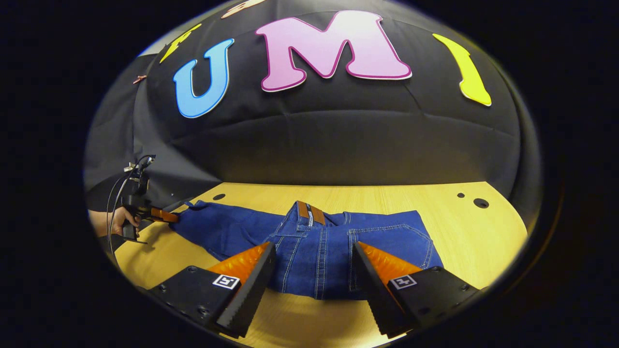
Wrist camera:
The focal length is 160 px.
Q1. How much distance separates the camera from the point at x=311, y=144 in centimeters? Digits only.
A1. 41.1

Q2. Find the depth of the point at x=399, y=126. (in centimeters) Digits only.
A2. 31.1

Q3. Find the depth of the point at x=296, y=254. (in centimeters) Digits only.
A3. 19.8

